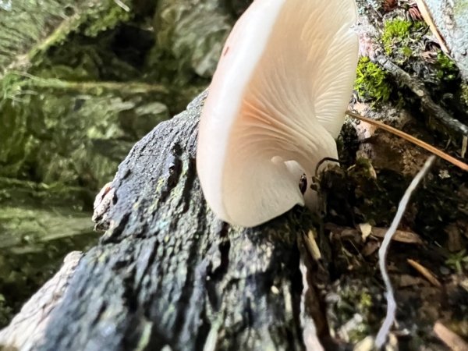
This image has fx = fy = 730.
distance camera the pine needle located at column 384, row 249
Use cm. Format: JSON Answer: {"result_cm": 17}
